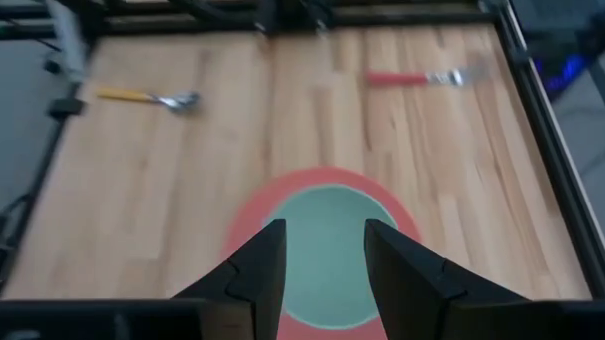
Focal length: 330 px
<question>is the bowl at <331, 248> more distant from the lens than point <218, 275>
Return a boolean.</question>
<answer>true</answer>
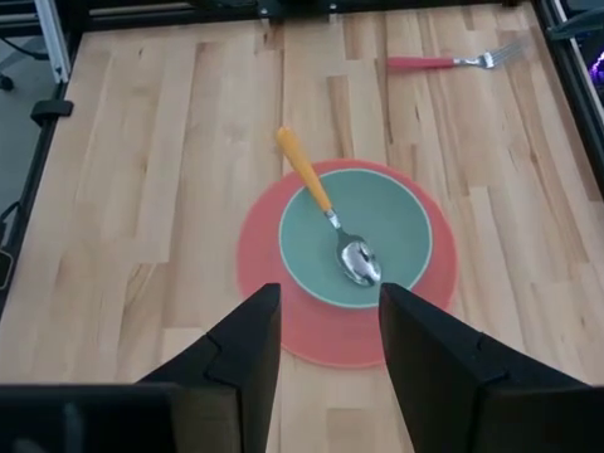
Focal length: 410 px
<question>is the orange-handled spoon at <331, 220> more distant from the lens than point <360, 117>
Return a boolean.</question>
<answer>false</answer>
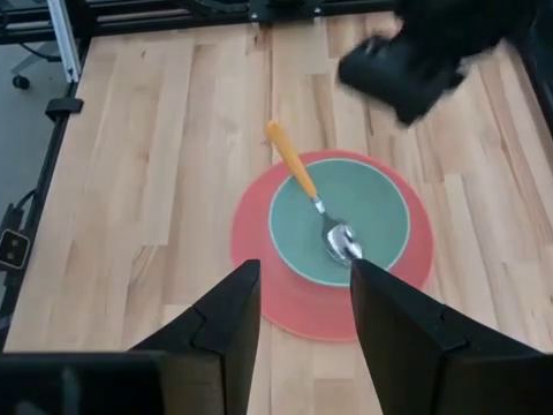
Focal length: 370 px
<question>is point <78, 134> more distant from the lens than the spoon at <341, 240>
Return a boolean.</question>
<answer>true</answer>
